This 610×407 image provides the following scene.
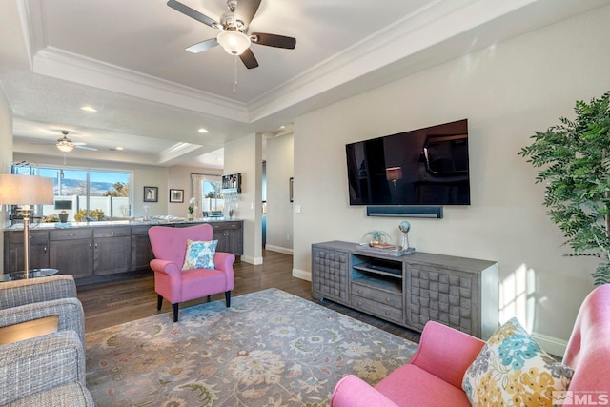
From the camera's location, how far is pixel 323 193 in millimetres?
3984

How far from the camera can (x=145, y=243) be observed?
4594 mm

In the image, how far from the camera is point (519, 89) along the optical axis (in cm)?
232

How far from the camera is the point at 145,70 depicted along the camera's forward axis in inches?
131

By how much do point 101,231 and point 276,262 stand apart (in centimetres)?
295

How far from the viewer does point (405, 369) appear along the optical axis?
1.30 metres

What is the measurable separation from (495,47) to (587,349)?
2625 millimetres

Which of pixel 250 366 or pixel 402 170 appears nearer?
pixel 250 366

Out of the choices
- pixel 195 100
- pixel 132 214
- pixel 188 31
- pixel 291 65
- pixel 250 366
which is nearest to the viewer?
pixel 250 366

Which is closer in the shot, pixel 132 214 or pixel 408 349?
pixel 408 349

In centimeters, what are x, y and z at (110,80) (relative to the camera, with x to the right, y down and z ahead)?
(-234, -148, 332)

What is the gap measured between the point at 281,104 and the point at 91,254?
11.7 ft

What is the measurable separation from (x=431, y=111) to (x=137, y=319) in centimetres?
372

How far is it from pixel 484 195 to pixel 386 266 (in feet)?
3.87

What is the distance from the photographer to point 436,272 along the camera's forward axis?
93.4 inches

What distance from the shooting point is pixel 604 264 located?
168 cm

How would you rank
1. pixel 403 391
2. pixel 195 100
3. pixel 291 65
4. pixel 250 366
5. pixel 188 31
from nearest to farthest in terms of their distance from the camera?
pixel 403 391
pixel 250 366
pixel 188 31
pixel 291 65
pixel 195 100

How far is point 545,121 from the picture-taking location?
7.22ft

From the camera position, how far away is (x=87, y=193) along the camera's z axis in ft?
27.6

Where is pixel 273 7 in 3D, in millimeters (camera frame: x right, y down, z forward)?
(-268, -1650, 2320)

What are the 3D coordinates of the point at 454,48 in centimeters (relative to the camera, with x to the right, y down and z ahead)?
(133, -139, 246)

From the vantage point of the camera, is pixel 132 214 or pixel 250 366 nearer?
pixel 250 366

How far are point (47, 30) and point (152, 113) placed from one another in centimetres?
162
